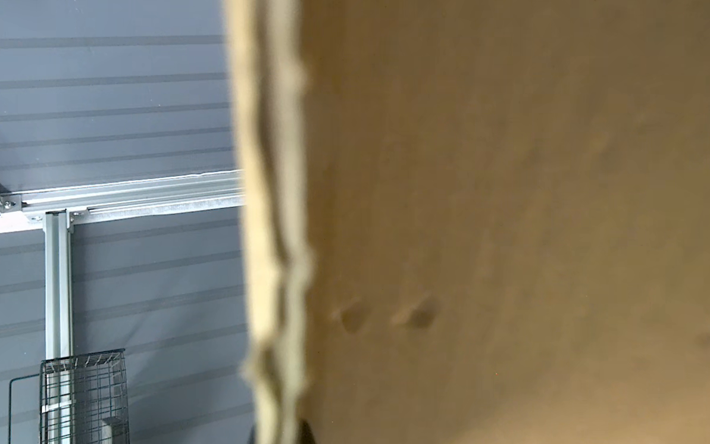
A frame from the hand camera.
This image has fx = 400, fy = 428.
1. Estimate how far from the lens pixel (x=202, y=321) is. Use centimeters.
Estimated at 61.6 centimeters.
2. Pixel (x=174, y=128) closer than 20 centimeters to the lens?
no
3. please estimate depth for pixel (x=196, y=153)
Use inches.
23.3 inches from the camera.
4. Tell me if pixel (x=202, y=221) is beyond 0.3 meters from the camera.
yes
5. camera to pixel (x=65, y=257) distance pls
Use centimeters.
It's about 55.0 centimeters away.
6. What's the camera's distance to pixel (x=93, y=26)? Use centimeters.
Estimated at 33.2 centimeters.
